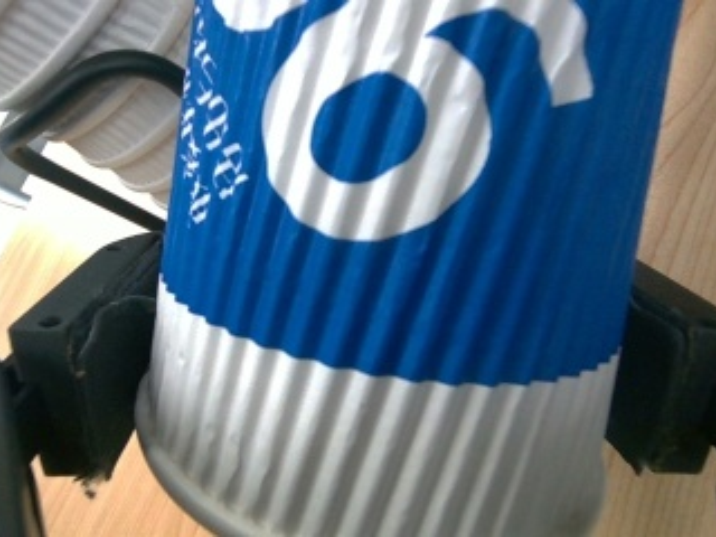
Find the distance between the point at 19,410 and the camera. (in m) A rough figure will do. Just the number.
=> 0.06
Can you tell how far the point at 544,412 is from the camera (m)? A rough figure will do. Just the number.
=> 0.06
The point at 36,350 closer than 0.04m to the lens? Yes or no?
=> No.
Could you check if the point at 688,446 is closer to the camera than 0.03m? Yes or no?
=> No.
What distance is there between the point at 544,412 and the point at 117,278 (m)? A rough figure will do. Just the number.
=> 0.07
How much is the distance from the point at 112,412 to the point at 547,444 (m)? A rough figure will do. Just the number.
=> 0.06
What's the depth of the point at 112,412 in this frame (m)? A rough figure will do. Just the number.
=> 0.08
